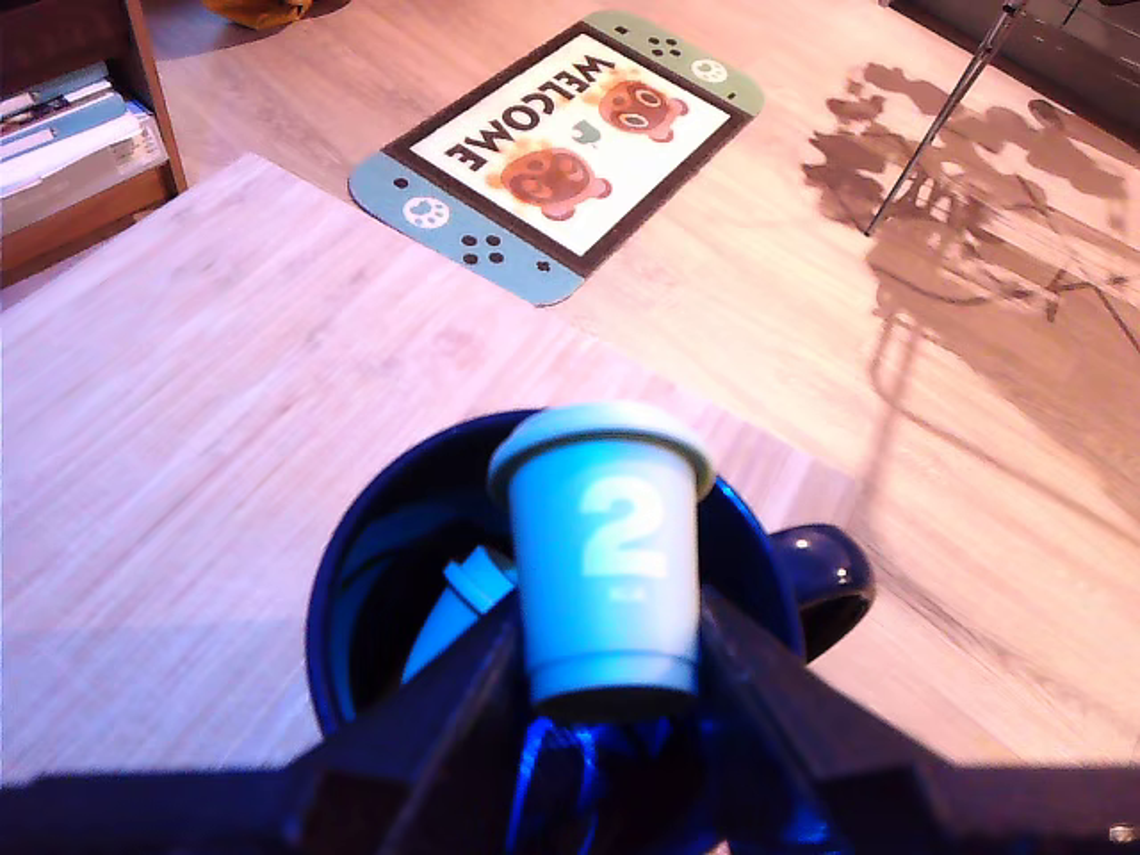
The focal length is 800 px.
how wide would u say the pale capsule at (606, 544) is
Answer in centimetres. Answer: 2.7 centimetres wide.
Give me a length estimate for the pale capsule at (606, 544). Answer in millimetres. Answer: 44 millimetres, roughly.
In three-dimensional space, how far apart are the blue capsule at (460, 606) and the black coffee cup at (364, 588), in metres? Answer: Approximately 0.029 metres.
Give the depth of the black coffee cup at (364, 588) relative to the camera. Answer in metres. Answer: Estimated at 0.143 metres.
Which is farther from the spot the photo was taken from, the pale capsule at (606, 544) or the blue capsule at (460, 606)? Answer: The blue capsule.
